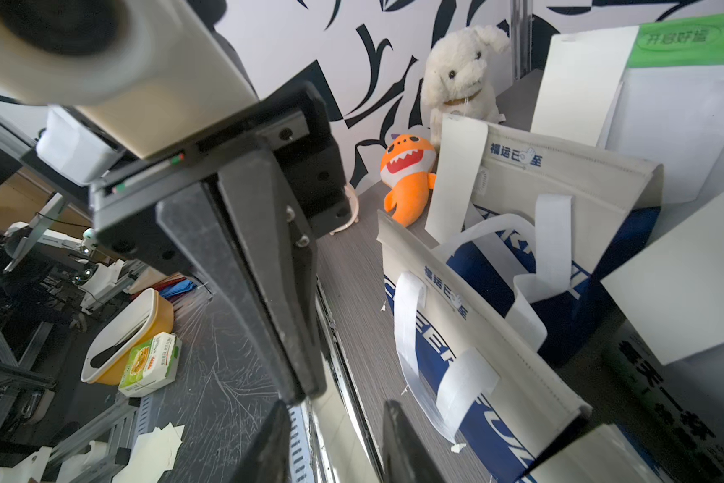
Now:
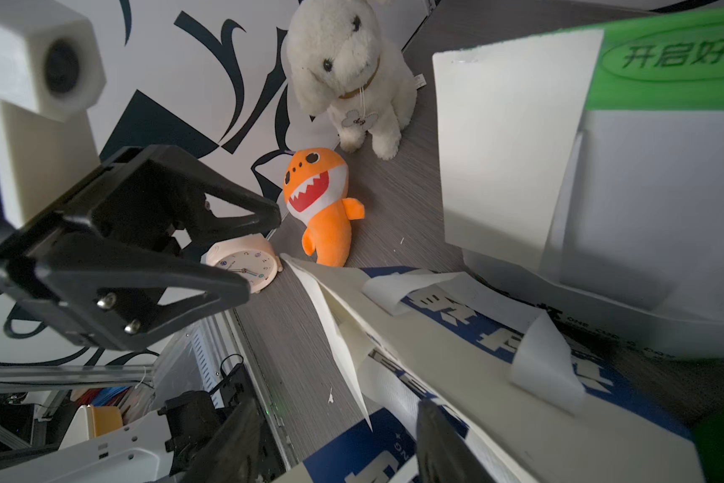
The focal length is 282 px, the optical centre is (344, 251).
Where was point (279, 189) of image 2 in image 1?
[369, 168]
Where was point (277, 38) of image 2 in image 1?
[409, 61]
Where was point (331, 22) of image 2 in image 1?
[464, 48]
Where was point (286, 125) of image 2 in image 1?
[389, 124]
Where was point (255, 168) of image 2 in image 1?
[358, 146]
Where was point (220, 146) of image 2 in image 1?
[344, 119]
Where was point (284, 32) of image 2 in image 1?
[416, 58]
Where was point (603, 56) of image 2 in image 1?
[638, 39]
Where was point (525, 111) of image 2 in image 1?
[595, 67]
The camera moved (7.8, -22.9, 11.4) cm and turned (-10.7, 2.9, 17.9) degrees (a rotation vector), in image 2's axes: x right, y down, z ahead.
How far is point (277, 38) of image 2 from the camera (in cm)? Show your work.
Match in image 1: (409, 61)
Lens distortion: small, but non-square pixels can throw off triangulation
Depth ≈ 46.7 cm
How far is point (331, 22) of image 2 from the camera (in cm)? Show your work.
Match in image 1: (464, 48)
Lens distortion: small, but non-square pixels can throw off triangulation
Depth ≈ 33.2 cm
